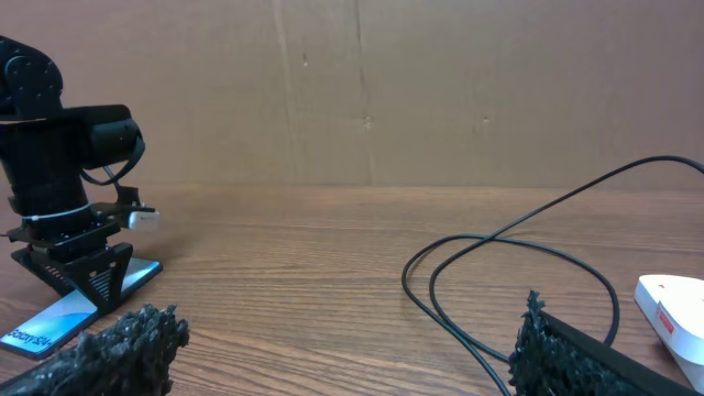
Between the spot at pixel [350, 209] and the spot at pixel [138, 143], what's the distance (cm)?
I get 31.1 cm.
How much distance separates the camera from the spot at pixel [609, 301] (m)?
Depth: 0.341 m.
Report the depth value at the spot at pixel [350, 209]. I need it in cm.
Maybe 58.1 cm.
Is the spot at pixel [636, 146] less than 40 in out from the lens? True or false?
true
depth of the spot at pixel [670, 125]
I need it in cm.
Roughly 49.7 cm from the viewpoint.
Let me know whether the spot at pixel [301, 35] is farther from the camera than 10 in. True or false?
true
